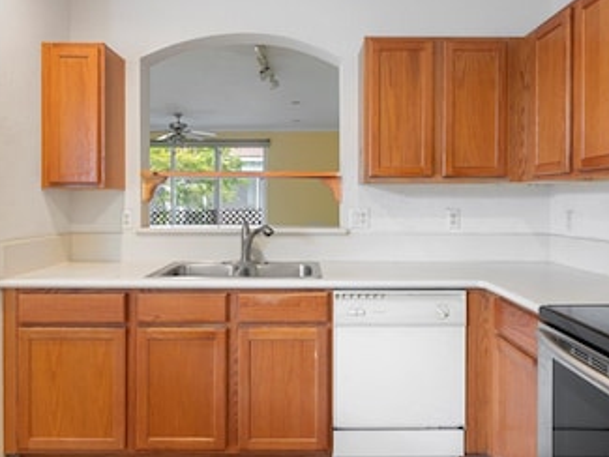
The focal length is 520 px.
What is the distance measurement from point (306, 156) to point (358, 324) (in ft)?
25.0

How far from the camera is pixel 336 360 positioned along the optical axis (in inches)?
93.7

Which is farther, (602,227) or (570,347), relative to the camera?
(602,227)

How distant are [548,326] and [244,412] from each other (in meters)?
1.35

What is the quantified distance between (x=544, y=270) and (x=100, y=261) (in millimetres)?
2395

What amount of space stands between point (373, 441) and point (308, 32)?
2.16 m

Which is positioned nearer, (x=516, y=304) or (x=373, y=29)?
(x=516, y=304)

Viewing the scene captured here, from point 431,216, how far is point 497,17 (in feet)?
3.94

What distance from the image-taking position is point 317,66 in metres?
5.34

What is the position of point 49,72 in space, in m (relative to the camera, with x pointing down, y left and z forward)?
(-0.79, 1.28, 2.58)

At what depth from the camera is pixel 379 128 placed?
8.59 feet

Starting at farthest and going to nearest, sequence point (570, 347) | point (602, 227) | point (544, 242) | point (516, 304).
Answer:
1. point (544, 242)
2. point (602, 227)
3. point (516, 304)
4. point (570, 347)

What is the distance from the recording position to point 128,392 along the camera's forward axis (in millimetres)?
2368

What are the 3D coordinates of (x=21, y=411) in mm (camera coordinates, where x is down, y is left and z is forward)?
(806, 1258, 2353)

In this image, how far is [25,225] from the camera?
2.49 meters

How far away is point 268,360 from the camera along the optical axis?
2366mm

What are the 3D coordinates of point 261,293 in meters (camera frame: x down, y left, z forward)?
(0.28, 0.19, 2.35)

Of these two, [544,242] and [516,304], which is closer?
[516,304]

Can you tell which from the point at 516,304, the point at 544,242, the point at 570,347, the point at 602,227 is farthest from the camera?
the point at 544,242

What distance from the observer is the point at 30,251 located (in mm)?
2527

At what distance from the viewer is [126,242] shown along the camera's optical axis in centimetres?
297

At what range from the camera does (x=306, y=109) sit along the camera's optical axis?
784cm

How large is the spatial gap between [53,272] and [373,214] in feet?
5.60
